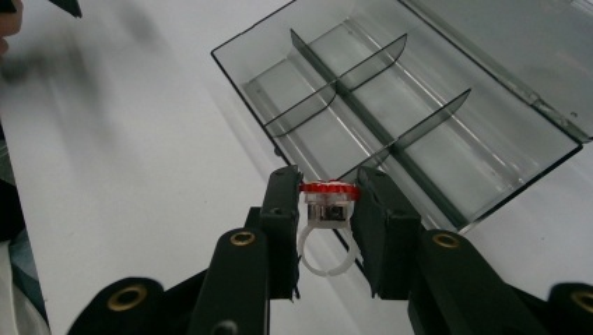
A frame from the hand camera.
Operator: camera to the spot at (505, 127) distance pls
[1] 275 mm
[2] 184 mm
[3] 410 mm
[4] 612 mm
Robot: 2
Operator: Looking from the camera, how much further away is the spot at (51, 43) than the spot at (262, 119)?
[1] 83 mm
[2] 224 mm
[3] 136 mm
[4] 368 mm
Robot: 1
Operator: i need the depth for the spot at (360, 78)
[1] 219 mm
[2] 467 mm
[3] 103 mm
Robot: 1
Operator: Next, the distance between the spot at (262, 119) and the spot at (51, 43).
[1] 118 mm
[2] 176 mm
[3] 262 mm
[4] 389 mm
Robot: 3
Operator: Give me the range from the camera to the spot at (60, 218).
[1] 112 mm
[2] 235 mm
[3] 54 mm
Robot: 2
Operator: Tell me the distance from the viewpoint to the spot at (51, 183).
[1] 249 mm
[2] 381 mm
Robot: 1
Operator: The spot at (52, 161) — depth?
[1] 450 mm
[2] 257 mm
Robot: 2
